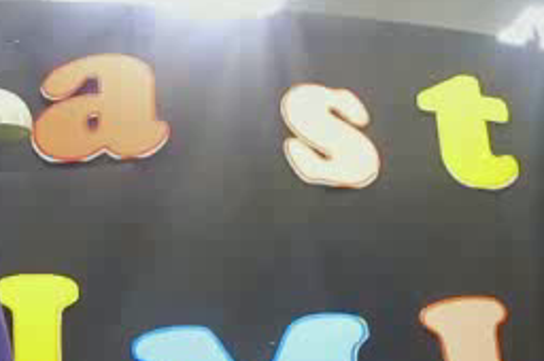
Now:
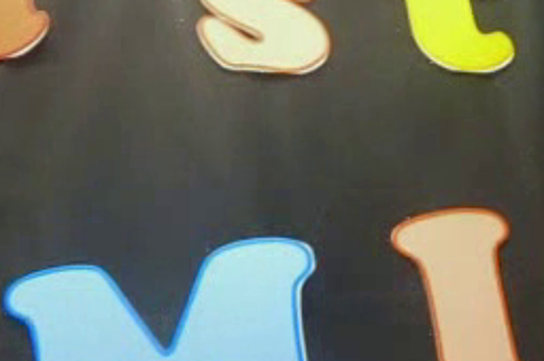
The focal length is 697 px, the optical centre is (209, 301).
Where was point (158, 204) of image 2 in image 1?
[251, 282]
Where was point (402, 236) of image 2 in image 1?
[428, 316]
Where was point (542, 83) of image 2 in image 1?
[539, 196]
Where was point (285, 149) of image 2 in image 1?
[346, 245]
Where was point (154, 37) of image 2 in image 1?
[248, 148]
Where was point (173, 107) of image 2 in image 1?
[262, 207]
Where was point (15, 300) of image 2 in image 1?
[141, 349]
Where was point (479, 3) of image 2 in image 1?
[494, 129]
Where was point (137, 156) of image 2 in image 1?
[236, 244]
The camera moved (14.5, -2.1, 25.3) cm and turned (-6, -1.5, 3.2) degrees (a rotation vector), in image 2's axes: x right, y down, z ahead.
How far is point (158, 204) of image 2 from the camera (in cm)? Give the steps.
Match in image 1: (251, 282)
Lens distortion: too large to triangulate
Depth by eye ≈ 77.6 cm
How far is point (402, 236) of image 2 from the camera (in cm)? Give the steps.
Match in image 1: (428, 316)
Lens distortion: too large to triangulate
Depth by eye ≈ 79.5 cm
